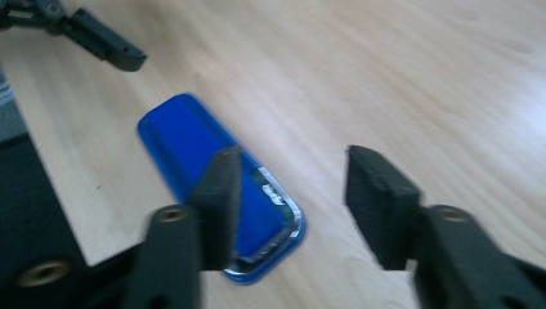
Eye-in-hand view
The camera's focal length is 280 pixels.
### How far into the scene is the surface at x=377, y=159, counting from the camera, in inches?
Approximately 3.5 in.

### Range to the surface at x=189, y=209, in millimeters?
Looks like 73 mm.

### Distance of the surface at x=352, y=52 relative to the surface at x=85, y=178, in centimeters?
~22.3 cm

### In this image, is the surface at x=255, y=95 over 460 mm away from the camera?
no

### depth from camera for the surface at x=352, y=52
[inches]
Approximately 9.1 in.

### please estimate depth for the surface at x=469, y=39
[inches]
9.2 in.

